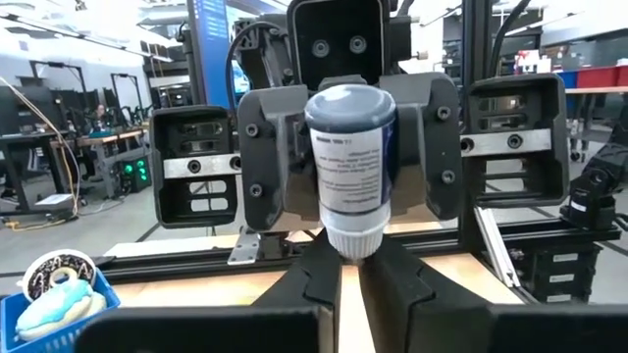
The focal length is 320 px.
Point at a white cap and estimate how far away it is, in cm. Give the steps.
Position in the image: (354, 229)
Endpoints: (327, 233), (383, 229)
Apparent size = sqrt((383 - 327)**2 + (233 - 229)**2) = 56 px
True size ~ 1.5 cm
Distance = focal length * true size / apparent size = 320 * 1.5 / 56 = 8.6 cm
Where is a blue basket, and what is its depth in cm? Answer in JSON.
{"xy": [60, 336], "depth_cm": 36.6}
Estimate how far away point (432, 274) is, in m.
0.069
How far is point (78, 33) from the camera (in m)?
4.207
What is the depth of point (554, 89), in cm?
14.1
